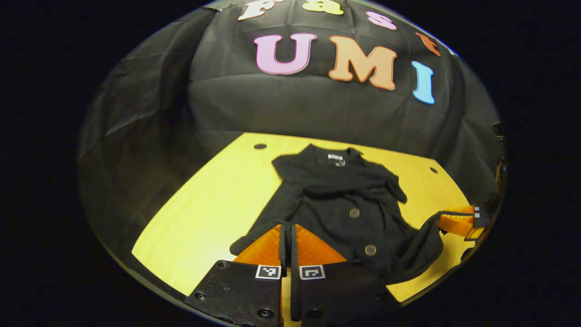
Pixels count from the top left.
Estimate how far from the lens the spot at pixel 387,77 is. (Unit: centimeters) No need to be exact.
43 cm
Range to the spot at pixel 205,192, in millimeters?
293 mm
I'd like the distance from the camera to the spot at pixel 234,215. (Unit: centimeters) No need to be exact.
25 cm
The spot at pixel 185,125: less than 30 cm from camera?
no
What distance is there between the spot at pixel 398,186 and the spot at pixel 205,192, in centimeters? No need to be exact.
47 cm
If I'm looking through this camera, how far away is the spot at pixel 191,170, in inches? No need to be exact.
28 in
